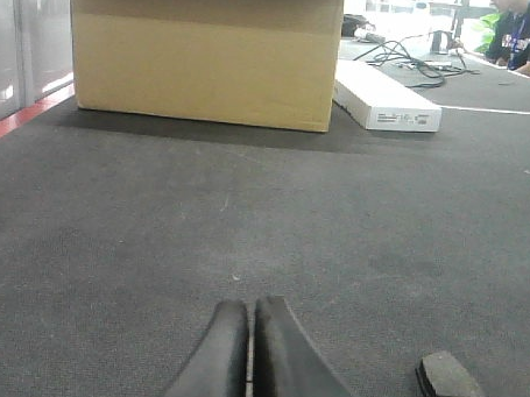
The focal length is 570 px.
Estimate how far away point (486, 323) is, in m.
0.472
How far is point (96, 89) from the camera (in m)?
1.025
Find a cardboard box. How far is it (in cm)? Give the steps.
Pixel: (174, 43)
Edge pixels: (72, 34), (335, 58)
Apparent span = √((335 − 72)² + (58 − 34)²) = 264 px
Actual span ≈ 45.1 cm
Distance from the camera = focal length × actual span ÷ apparent span = 570 × 45.1 ÷ 264 = 97.4 cm
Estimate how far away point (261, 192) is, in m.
0.719
